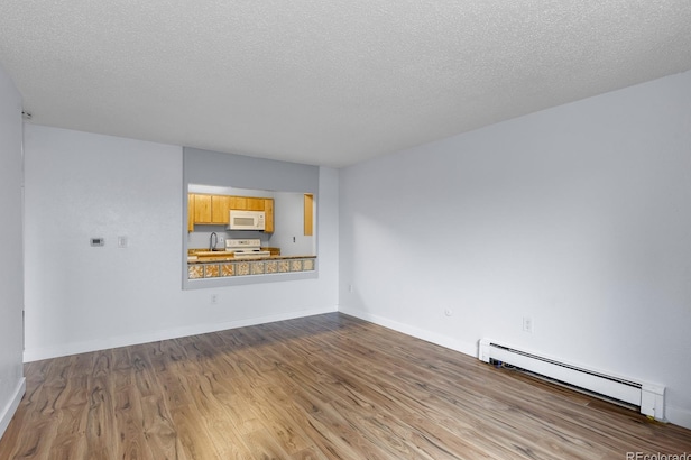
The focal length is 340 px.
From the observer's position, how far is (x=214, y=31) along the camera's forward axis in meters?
1.80

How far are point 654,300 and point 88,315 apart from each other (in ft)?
17.0

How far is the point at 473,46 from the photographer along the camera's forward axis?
6.53 feet

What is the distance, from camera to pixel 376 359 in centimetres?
353

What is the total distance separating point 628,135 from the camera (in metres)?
2.60

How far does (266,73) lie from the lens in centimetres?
228

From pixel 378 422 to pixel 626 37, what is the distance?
109 inches

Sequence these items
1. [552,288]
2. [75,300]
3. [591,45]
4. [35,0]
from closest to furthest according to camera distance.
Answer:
[35,0], [591,45], [552,288], [75,300]

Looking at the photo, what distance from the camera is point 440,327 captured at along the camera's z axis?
3.98 metres

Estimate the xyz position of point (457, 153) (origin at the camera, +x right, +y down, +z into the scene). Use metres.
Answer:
(1.25, -0.86, 3.83)

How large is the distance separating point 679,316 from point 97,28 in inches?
158

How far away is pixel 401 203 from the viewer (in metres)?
4.53

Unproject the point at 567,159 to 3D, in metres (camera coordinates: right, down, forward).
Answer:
(1.88, -0.60, 2.92)

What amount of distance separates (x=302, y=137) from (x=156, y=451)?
9.95ft

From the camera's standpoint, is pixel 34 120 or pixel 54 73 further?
pixel 34 120

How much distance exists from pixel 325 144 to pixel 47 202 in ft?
9.89

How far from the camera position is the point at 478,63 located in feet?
7.18

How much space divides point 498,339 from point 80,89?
166 inches

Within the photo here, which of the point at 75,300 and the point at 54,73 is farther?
the point at 75,300

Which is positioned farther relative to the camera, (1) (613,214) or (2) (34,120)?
(2) (34,120)

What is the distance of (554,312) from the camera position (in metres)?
3.00

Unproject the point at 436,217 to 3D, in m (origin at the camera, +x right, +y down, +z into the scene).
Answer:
(1.08, -0.15, 4.05)

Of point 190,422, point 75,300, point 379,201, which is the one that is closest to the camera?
point 190,422
